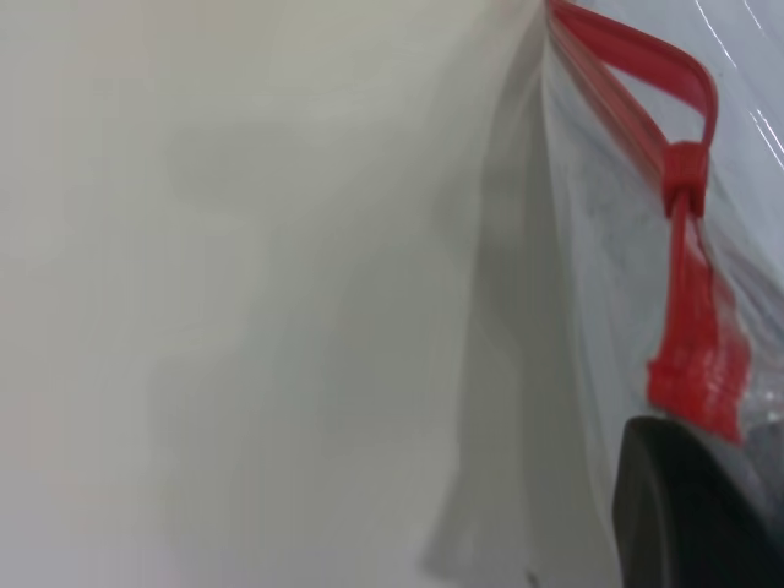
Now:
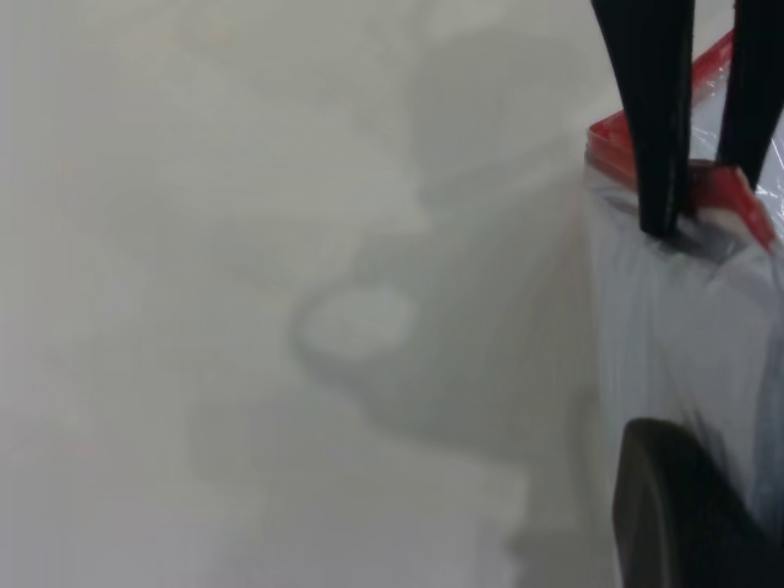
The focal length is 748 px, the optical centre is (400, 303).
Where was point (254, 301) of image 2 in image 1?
out of view
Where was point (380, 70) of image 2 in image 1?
out of view
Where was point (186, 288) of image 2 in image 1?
out of view
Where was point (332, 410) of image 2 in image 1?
[288, 72]
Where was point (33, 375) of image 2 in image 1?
out of view
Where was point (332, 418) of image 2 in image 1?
[287, 78]
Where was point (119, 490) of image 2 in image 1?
[63, 107]
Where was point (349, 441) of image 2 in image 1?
[301, 101]
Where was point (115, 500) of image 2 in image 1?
[58, 115]
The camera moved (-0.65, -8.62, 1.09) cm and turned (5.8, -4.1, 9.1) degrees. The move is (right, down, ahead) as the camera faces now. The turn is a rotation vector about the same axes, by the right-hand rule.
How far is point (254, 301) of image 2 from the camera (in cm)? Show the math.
Same point in image 1: out of view, so can't triangulate
Estimated depth ≈ 28.6 cm
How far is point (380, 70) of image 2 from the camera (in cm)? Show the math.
Same point in image 1: out of view, so can't triangulate
Estimated depth ≈ 33.4 cm
